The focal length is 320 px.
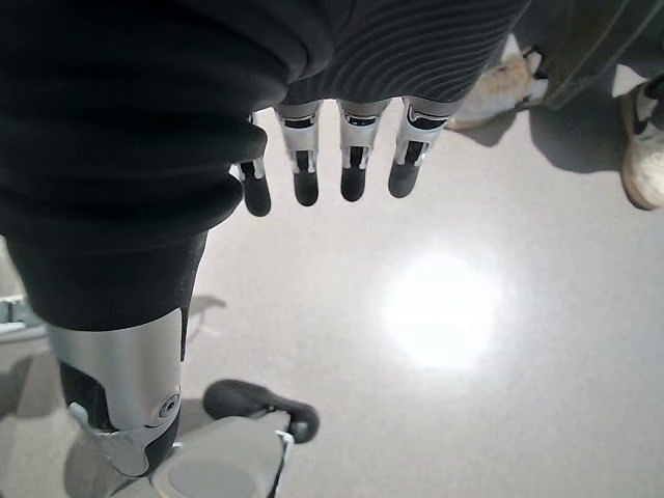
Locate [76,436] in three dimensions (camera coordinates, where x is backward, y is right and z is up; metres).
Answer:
(-0.532, -0.422, -0.308)

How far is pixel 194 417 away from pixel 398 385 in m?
0.336

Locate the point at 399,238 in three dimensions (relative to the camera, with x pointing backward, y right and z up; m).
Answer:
(-0.559, 0.125, 0.024)

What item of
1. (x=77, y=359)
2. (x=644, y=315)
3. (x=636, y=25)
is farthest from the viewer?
(x=644, y=315)

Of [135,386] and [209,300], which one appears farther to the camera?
[209,300]

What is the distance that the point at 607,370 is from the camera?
1.728 ft

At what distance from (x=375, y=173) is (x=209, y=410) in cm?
48.5

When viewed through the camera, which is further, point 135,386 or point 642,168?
point 642,168

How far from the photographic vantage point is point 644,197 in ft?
1.916

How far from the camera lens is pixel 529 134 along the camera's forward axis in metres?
0.603

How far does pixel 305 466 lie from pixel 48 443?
0.428 meters

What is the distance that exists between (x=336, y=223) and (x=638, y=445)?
602 millimetres

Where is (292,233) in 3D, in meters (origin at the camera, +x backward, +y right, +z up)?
(-0.560, -0.065, 0.031)

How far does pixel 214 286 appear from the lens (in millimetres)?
550

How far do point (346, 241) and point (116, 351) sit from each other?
1.657ft

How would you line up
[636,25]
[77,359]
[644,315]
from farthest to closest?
[644,315] → [636,25] → [77,359]

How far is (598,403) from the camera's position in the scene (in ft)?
1.691

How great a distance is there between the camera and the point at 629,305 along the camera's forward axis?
554 millimetres

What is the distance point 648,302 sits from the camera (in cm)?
56.0

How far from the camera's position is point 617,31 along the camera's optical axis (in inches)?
15.84

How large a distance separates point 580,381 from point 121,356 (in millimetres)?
670

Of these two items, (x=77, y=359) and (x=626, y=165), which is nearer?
(x=77, y=359)

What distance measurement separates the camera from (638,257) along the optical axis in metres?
0.578
